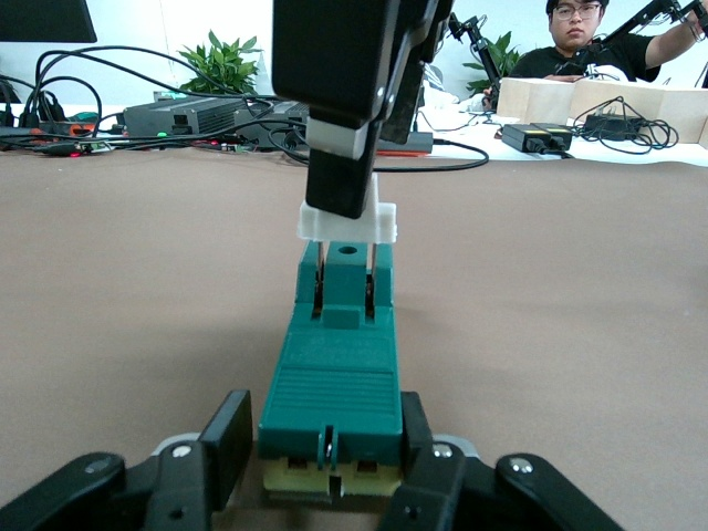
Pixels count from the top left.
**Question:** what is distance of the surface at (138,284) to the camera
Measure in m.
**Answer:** Approximately 0.265 m.

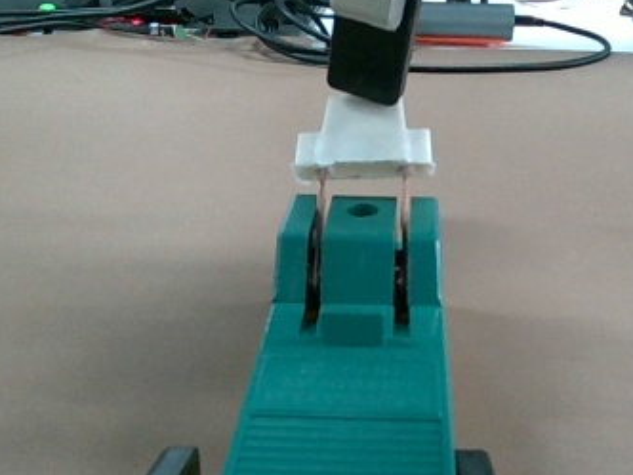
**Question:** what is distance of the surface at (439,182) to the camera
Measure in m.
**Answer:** Approximately 0.341 m.

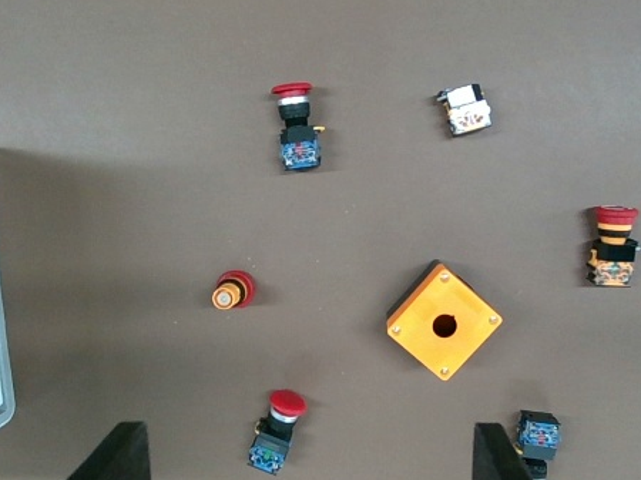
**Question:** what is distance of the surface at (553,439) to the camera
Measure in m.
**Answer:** Approximately 0.519 m.

